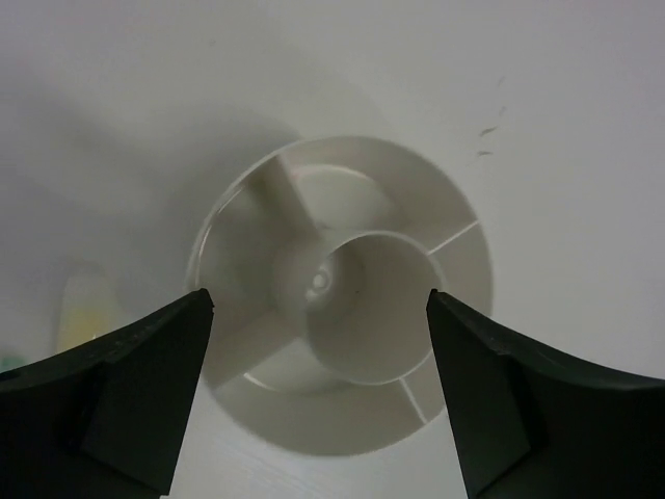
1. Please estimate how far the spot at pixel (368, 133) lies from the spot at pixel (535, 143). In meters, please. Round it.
Around 0.15 m.
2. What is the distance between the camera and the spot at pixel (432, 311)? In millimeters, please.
Around 145 mm.
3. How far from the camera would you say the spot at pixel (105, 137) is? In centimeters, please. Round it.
Around 23 cm.
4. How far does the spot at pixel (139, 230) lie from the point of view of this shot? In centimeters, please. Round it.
Around 24 cm.
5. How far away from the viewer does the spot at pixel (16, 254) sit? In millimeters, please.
Around 222 mm.
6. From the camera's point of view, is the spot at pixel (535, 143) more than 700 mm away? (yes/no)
No.
